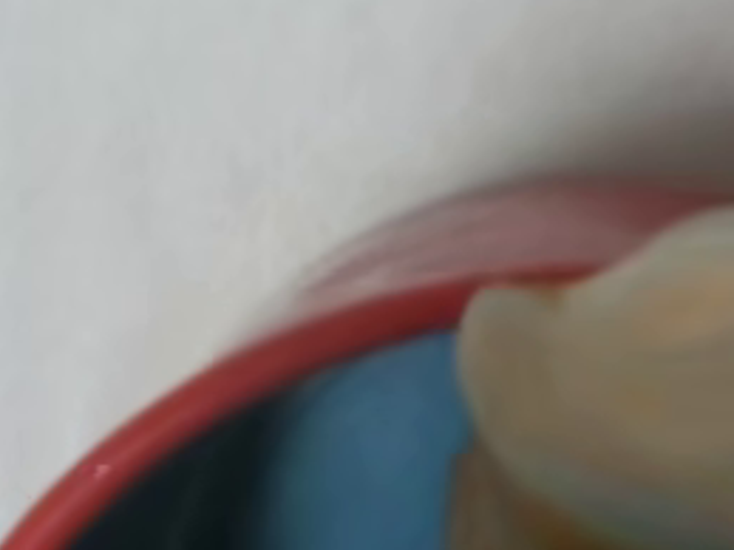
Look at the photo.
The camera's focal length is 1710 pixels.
pixel [355, 63] distance from the pot near [137, 460] = 7 centimetres.
camera-to-pot near [137, 460] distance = 16 centimetres.
measured depth of pixel [616, 262] = 14 centimetres.
pixel [352, 409] depth (from camera) = 22 centimetres.
further back: pixel [355, 63] or pixel [692, 412] = Pixel [355, 63].
distance from pixel [692, 412] to pixel [616, 262] = 2 centimetres.
pixel [188, 216] distance from lens = 22 centimetres.
pixel [347, 378] camera depth = 22 centimetres.
